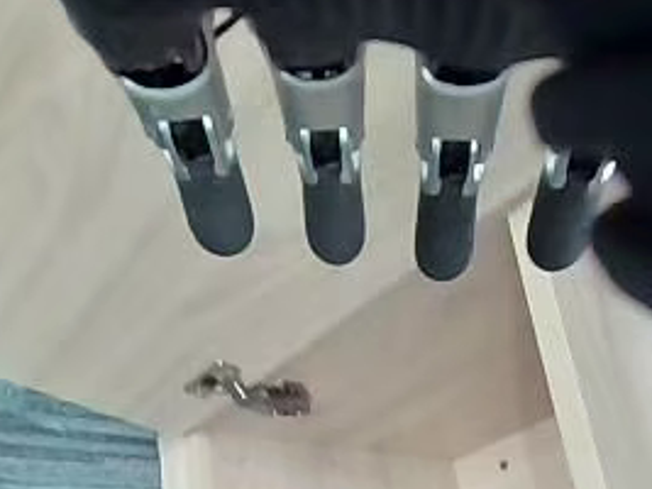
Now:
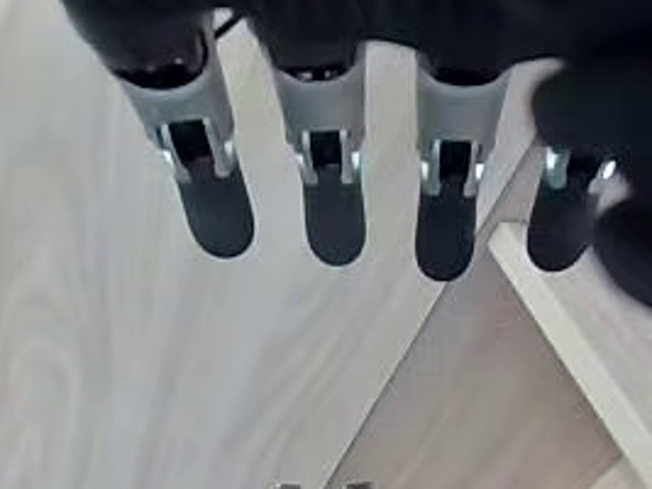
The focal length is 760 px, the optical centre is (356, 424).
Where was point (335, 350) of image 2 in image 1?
hidden
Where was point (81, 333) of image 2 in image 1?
[85, 154]
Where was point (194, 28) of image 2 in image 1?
on the gripper
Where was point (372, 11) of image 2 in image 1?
on the gripper
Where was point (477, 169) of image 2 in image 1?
on the gripper
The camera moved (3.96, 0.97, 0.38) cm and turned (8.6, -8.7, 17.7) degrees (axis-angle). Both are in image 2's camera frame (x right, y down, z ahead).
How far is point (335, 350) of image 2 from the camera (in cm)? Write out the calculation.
In image 1: hidden, so can't triangulate
Estimated depth: about 39.4 cm
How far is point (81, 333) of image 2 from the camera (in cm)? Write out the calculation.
In image 1: (85, 154)
Lens distortion: small
Corrected for the turn = (85, 154) rotated by (-8.6, 8.7, -17.7) degrees = (168, 354)
Shift in x = 168 - 81 = 87 px
Pixels from centre = 168 - 356 = -188 px
Depth = (focal length * move right - pixels from centre * move ahead) / shift = (760 * 3.96 - (-188) * 0.38) / 87 = (3009.6 - (-71.44)) / 87 = 3081.04 / 87 = 35.4 cm
